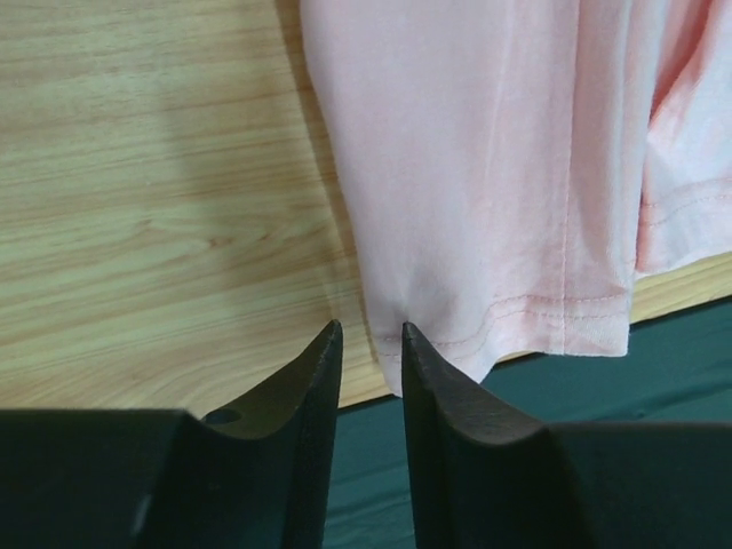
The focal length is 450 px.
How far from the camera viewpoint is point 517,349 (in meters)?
0.17

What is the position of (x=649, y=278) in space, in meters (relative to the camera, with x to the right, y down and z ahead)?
(0.114, 0.000, 0.184)

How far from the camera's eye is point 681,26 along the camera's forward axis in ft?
0.43

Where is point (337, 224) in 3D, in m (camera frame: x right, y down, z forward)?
(-0.011, -0.016, 0.135)

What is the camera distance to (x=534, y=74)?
0.12 metres

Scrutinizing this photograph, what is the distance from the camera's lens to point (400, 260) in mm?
135

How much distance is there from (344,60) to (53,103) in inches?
2.68

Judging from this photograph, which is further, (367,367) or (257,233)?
(367,367)

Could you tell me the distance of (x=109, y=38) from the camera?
9.8 centimetres

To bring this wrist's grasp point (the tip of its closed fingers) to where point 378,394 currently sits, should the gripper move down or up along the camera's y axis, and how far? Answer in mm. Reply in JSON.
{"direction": "down", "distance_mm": 25}

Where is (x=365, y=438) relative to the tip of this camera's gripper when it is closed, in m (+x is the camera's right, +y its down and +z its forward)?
(-0.002, 0.046, 0.036)

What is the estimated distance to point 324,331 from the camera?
0.14 m

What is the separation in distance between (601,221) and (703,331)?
0.386 feet

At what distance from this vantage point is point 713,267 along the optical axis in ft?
0.62

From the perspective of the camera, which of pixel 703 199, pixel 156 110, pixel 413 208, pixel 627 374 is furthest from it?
pixel 627 374

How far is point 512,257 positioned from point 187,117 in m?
0.11

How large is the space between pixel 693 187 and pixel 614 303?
5.3 cm

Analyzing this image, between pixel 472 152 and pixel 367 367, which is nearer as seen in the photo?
pixel 472 152

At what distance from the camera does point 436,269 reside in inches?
5.48

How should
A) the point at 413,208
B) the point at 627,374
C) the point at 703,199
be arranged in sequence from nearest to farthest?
the point at 413,208
the point at 703,199
the point at 627,374

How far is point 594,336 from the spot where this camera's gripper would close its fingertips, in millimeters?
79

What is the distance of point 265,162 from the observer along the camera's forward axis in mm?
121

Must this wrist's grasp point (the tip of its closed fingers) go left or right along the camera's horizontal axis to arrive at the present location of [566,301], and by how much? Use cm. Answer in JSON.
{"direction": "right", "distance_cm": 6.8}

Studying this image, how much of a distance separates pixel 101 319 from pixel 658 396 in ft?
0.82

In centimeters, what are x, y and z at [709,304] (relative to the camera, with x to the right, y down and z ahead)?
(15.4, 1.2, 20.2)

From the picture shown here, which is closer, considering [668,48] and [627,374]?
[668,48]

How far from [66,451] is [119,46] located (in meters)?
0.10
